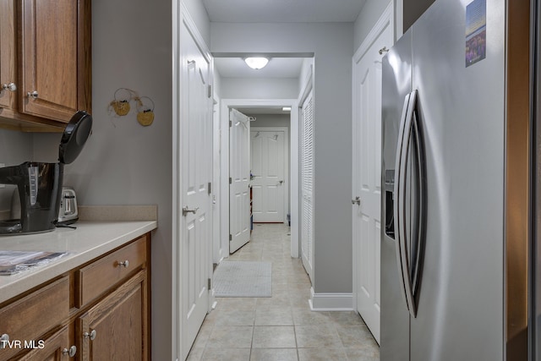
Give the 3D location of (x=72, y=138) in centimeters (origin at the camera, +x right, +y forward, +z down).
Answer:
(-80, 145, -17)

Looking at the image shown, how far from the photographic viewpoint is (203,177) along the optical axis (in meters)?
2.59

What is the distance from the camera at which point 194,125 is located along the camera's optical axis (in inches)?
90.7

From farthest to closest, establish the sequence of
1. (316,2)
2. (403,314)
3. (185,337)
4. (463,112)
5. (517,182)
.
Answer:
(316,2), (185,337), (403,314), (463,112), (517,182)

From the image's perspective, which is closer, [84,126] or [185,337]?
[84,126]

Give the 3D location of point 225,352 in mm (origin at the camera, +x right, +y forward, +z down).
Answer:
(-280, 2213, 1069)

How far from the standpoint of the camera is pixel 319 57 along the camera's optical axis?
2.94m

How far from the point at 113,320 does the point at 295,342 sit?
1376 millimetres

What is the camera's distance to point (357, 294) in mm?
2838

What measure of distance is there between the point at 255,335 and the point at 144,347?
38.3 inches

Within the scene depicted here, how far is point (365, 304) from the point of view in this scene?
260 cm

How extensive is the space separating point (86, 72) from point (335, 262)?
2221mm

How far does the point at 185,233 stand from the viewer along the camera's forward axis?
2.07 meters

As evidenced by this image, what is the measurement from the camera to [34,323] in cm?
87

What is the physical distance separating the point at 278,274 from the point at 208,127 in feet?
6.43

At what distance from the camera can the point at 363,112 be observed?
2.66 m

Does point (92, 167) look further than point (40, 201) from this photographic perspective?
Yes

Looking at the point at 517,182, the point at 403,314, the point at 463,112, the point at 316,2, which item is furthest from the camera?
the point at 316,2

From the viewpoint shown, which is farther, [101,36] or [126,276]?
[101,36]

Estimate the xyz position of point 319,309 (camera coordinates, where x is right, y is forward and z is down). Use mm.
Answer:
(396, 2912, 1055)

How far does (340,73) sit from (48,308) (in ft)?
8.53

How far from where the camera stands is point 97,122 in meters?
1.78

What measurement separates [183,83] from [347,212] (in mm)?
1674
